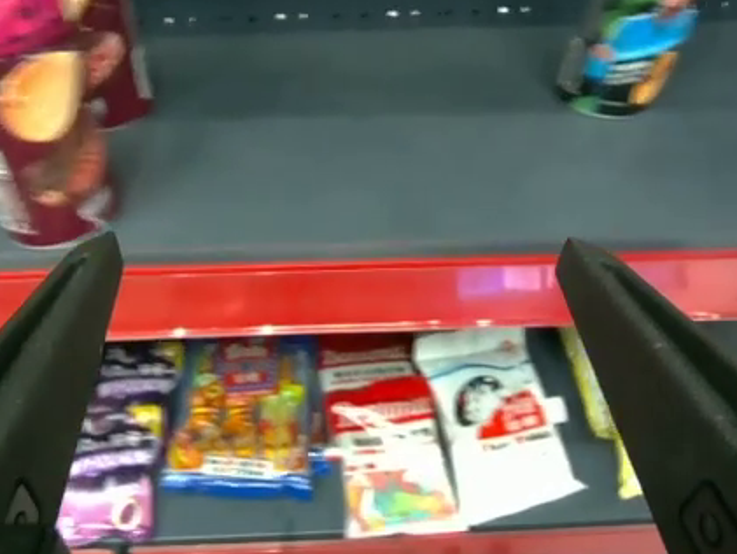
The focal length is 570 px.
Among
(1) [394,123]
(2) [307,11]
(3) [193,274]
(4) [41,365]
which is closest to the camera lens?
(4) [41,365]

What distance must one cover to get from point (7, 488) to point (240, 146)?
33.0cm

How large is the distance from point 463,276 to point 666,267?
109mm

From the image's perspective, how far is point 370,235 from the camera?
316 mm

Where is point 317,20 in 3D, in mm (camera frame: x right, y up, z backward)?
(-46, 227, -509)

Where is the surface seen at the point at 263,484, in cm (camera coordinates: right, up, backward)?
(-11.3, -22.1, -60.1)

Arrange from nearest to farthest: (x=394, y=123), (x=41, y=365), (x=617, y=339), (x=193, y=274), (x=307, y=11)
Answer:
1. (x=41, y=365)
2. (x=617, y=339)
3. (x=193, y=274)
4. (x=394, y=123)
5. (x=307, y=11)

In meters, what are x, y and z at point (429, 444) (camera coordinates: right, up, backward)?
(0.064, -0.182, -0.638)

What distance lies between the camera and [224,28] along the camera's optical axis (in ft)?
1.65

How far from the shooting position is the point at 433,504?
0.62 meters

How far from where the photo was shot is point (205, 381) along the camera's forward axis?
2.182 ft

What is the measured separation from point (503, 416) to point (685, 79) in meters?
0.38

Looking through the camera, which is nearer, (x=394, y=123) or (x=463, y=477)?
(x=394, y=123)

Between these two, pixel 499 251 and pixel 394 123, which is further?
pixel 394 123

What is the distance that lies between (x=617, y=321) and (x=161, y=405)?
638 millimetres

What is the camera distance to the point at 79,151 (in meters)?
0.28

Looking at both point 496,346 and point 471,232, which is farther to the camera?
point 496,346

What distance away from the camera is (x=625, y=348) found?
10.9 centimetres

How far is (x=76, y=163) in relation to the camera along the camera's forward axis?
0.905 ft

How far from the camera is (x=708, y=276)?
32.7cm

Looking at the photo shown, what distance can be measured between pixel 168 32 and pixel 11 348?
0.48 metres

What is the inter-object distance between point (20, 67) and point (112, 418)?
515mm

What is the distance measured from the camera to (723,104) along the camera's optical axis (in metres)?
0.45
